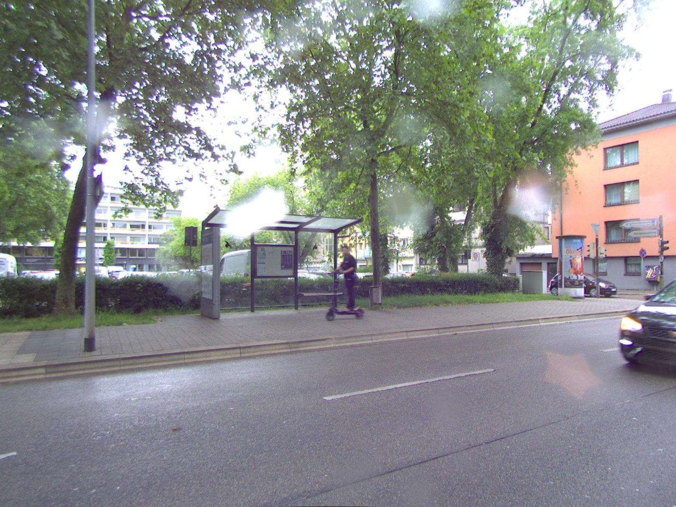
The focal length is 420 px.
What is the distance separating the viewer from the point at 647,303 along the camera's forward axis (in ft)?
21.0

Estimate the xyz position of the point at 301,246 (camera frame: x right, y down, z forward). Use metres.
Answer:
(-4.17, -0.72, 48.09)

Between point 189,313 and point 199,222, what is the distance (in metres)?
2.56

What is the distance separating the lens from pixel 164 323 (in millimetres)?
9570

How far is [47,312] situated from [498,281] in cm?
1918

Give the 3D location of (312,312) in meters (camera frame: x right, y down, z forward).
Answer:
(-0.71, 1.61, 11.67)

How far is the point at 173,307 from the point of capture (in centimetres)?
1226

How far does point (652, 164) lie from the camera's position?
1187 inches

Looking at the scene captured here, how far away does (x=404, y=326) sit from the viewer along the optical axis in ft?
32.0

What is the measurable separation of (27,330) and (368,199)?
11.0m

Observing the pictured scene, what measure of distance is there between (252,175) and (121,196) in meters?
26.7

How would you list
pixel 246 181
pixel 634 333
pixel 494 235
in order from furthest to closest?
pixel 246 181
pixel 494 235
pixel 634 333

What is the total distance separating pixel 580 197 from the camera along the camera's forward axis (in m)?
34.2

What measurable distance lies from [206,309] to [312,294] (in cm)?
547

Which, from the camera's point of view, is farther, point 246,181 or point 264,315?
point 246,181

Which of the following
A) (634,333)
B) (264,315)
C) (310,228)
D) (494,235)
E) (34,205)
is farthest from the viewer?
(34,205)

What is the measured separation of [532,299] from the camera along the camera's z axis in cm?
1646

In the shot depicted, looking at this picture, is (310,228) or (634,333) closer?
(634,333)

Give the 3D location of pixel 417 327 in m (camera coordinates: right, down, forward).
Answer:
(1.91, 1.72, 10.02)

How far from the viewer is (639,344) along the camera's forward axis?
6223 millimetres

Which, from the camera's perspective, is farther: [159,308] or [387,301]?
[387,301]

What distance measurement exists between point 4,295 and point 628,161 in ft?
123

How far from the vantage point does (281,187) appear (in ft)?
137
